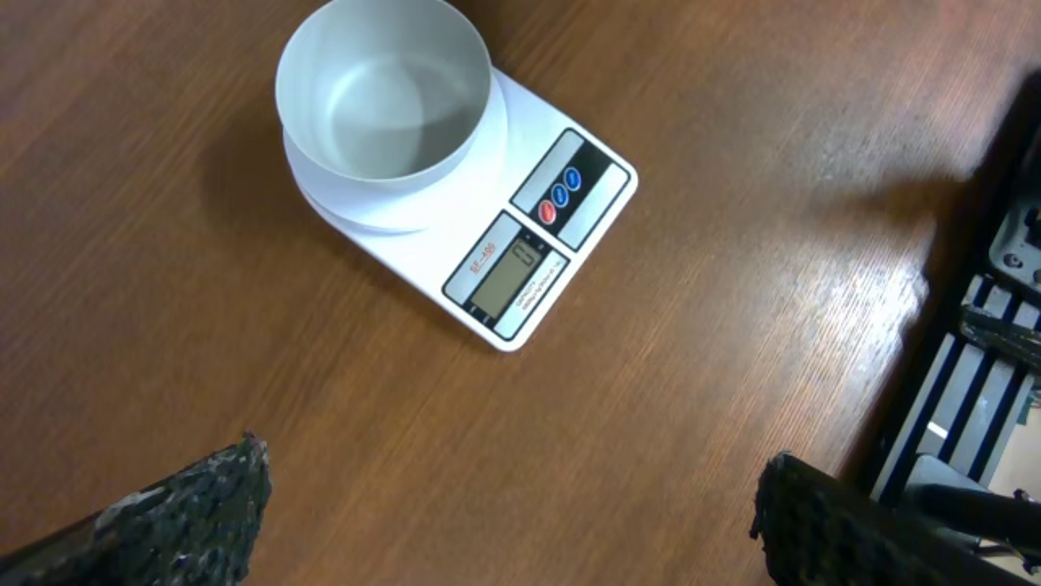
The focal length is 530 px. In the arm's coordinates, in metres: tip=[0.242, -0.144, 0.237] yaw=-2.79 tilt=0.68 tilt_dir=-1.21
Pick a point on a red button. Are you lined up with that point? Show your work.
Red button: pixel (547, 210)
Going straight down, the gripper lands at: (522, 431)
Error right in the picture ≈ 0.015 m
Error up in the picture ≈ 0.140 m
Picture right, in the arm's axes = (cos(yaw), sin(yaw)) = (cos(-2.79), sin(-2.79)) = (-0.939, -0.344)
Picture up, in the arm's axes = (-sin(yaw), cos(yaw)) = (0.344, -0.939)
Move = error right × picture right + error up × picture up = 0.015 × (-0.939, -0.344) + 0.140 × (0.344, -0.939) = (0.034, -0.137) m
New position = tip + move = (0.242, -0.144) + (0.034, -0.137) = (0.276, -0.281) m
Distance to move = √(0.034² + (-0.137)²) = 0.141 m
Lined up (within 0.02 m)? 0.141 ≥ 0.02, so no
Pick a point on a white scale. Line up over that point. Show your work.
White scale: pixel (490, 236)
Going straight down, the gripper lands at: (522, 431)
Error right in the picture ≈ -0.020 m
Error up in the picture ≈ 0.121 m
Picture right, in the arm's axes = (cos(yaw), sin(yaw)) = (cos(-2.79), sin(-2.79)) = (-0.939, -0.344)
Picture up, in the arm's axes = (-sin(yaw), cos(yaw)) = (0.344, -0.939)
Move = error right × picture right + error up × picture up = -0.020 × (-0.939, -0.344) + 0.121 × (0.344, -0.939) = (0.060, -0.107) m
New position = tip + move = (0.242, -0.144) + (0.060, -0.107) = (0.302, -0.251) m
Distance to move = √(0.060² + (-0.107)²) = 0.123 m
Lined up to begin with (within 0.02 m)? 0.123 ≥ 0.02, so no
